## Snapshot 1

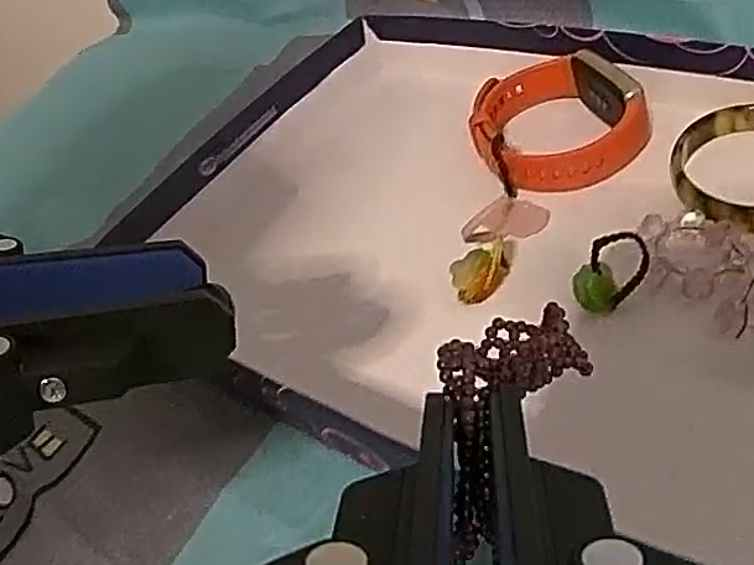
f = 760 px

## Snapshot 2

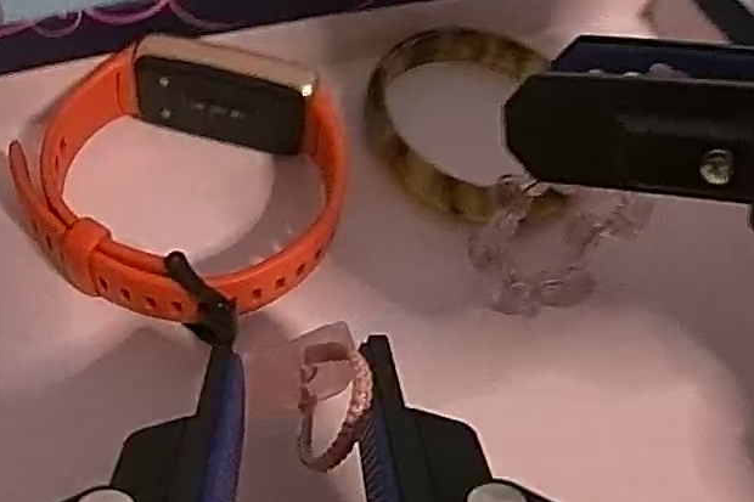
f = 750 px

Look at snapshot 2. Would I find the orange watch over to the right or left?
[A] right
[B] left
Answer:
B
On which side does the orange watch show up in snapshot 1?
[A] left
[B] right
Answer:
B
